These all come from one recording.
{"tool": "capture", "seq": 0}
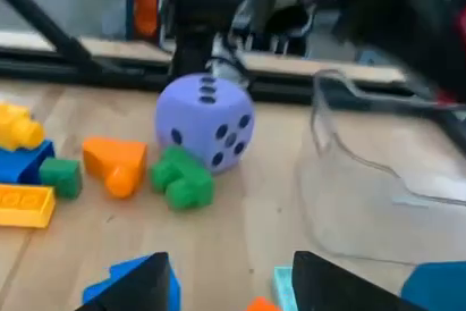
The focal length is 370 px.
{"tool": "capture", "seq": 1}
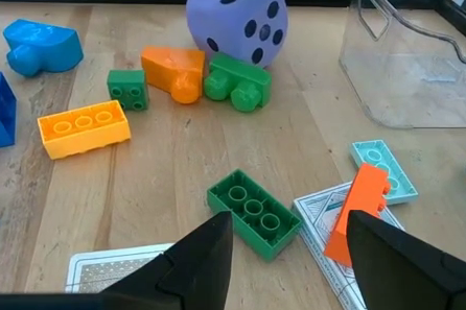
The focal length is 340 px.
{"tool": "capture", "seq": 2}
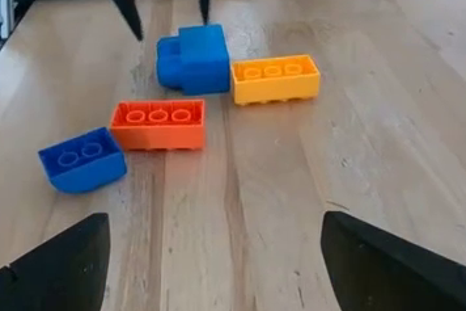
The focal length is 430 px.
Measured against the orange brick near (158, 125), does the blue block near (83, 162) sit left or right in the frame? left
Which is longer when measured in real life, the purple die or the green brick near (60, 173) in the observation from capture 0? the purple die
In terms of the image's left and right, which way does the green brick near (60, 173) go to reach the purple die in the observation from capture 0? right
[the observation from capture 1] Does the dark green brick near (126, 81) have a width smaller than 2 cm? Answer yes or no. no
